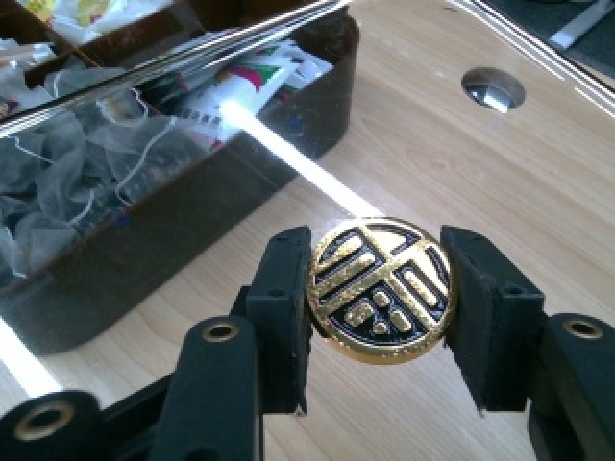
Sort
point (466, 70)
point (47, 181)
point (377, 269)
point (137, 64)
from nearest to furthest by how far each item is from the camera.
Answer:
point (377, 269)
point (47, 181)
point (137, 64)
point (466, 70)

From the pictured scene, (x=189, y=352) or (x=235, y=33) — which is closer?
(x=189, y=352)

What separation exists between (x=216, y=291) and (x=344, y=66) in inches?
5.58

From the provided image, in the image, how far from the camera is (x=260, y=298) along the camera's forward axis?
7.3 cm

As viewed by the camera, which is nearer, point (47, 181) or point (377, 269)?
point (377, 269)

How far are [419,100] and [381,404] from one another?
0.216 m

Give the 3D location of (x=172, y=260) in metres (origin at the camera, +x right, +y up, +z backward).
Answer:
(-0.069, -0.015, -0.218)

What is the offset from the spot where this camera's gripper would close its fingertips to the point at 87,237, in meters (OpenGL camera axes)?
(-0.102, 0.006, -0.057)

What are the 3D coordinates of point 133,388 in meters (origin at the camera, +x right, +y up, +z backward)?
(-0.080, -0.073, -0.198)

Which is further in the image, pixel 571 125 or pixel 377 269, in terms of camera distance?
pixel 571 125

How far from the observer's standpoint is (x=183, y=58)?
24.0 cm

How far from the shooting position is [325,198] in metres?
0.256

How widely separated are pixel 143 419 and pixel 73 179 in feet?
0.530

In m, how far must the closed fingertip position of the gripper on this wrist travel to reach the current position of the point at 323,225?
0.136

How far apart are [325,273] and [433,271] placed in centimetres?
2.4

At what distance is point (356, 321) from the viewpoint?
0.085 m

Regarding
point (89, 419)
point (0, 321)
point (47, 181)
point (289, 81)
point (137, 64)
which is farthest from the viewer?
point (137, 64)

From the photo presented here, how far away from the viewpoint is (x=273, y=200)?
25.6 cm

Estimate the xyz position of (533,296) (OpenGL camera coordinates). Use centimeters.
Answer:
(3.9, -1.1, -6.9)

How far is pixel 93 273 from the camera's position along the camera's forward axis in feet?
0.594

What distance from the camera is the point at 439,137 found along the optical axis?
0.285 m

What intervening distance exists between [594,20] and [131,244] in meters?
1.903

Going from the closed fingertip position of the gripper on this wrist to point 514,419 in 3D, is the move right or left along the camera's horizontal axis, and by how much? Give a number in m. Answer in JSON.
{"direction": "right", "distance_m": 0.080}

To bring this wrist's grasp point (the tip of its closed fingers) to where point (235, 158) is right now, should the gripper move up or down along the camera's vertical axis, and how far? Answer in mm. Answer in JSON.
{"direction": "up", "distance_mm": 43}

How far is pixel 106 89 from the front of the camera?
22.3cm

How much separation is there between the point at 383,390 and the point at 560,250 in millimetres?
138

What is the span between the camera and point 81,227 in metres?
0.188
